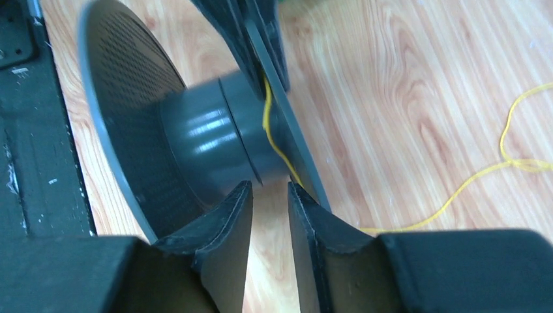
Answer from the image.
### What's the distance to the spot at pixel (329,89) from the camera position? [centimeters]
Approximately 29.9 centimeters.

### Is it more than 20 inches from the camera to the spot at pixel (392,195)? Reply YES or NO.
NO

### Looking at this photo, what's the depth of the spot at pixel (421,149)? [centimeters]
28.8 centimeters from the camera.

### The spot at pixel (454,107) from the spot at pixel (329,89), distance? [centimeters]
I'd say 13.3 centimeters.

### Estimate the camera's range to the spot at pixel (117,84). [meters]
Approximately 0.123 meters.

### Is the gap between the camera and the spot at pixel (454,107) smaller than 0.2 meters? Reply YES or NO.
NO

